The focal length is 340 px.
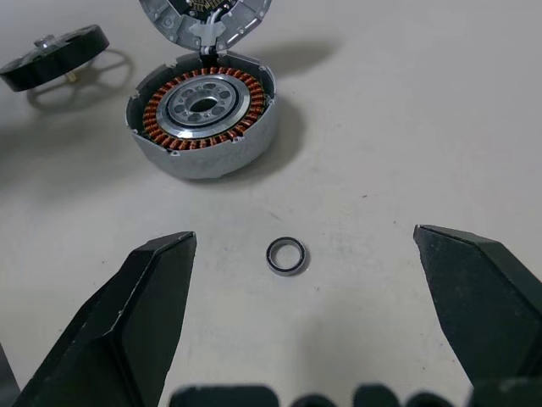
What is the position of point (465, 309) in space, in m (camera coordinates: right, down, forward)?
(0.046, 0.025, 0.078)

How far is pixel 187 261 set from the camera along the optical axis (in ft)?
0.307

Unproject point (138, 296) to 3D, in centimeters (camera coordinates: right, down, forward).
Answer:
(-2.5, 1.9, 6.6)

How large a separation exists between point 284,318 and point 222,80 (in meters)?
0.150

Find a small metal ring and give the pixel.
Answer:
(285,255)

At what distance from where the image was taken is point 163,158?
189mm

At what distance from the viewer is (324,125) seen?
0.220 m

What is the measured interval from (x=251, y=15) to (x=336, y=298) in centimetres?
18.2

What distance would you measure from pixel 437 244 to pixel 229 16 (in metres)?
0.197

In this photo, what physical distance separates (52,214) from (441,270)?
21.3 cm

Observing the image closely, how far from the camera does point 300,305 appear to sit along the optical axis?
0.156m

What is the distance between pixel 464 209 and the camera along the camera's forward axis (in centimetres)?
17.5

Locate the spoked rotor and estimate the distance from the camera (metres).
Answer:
[53,58], 0.229 metres

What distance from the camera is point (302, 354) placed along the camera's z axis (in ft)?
0.474

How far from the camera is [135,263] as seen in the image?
0.244 ft

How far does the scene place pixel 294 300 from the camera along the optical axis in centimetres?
15.9

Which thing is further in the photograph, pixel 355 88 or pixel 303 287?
pixel 355 88

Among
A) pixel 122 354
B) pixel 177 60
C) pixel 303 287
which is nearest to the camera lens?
pixel 122 354

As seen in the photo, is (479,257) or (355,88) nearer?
(479,257)
